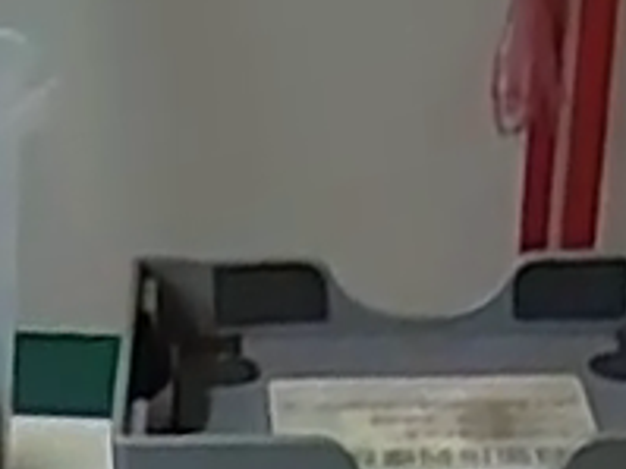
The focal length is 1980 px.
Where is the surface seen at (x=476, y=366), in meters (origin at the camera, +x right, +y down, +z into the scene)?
(0.042, 0.034, 0.511)

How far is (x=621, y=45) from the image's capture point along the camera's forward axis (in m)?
1.009

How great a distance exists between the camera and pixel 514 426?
490 millimetres

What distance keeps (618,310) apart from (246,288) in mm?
98

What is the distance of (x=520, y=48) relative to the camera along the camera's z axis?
3.745 ft

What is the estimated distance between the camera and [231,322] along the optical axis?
52.4 cm

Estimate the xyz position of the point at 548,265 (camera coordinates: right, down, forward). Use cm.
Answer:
(6.2, 0.8, 52.0)

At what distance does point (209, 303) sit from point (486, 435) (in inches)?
3.41

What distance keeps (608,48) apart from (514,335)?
0.513 m

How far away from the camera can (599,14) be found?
1002mm

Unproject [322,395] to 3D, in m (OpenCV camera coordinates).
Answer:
(0.002, 0.040, 0.496)

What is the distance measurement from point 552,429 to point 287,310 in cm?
8.1

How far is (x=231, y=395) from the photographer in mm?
505

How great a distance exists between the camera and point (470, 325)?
20.45 inches

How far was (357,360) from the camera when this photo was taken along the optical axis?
1.688 feet

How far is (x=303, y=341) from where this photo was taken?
521 mm
